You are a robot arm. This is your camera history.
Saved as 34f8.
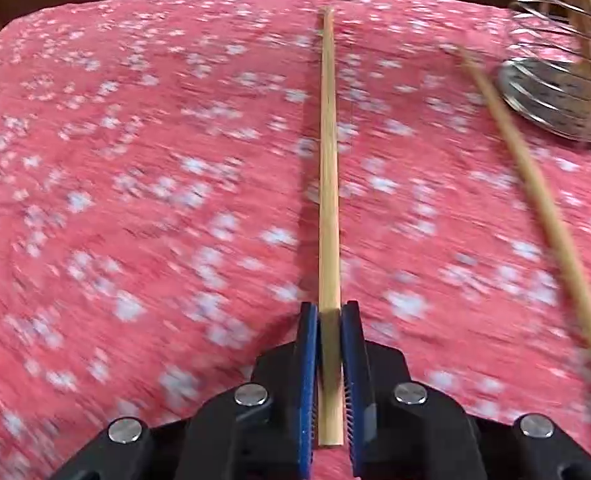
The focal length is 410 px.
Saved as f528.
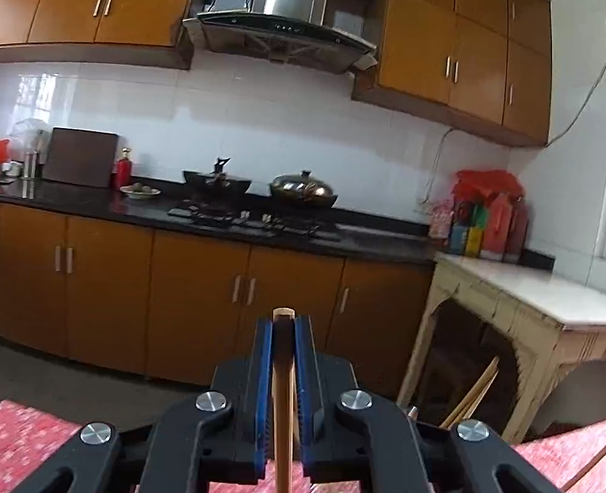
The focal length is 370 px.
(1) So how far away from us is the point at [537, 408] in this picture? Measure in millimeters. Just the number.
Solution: 825
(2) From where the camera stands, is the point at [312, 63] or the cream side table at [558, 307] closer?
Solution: cream side table at [558, 307]
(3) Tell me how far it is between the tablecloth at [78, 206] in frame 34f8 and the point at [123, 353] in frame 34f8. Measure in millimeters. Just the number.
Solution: 73
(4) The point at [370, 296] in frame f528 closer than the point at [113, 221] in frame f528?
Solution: no
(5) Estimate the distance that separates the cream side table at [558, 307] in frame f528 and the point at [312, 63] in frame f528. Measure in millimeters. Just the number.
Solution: 1568
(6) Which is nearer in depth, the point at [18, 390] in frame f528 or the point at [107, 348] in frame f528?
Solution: point at [18, 390] in frame f528
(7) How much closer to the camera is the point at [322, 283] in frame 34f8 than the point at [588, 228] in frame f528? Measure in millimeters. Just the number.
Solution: 1323
